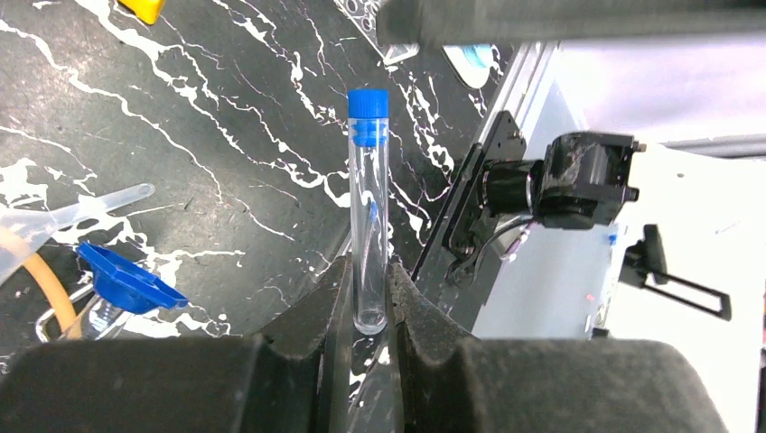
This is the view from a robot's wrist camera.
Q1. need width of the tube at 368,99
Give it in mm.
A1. I'd say 11 mm.

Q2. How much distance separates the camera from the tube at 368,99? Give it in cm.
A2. About 11.7 cm from the camera.

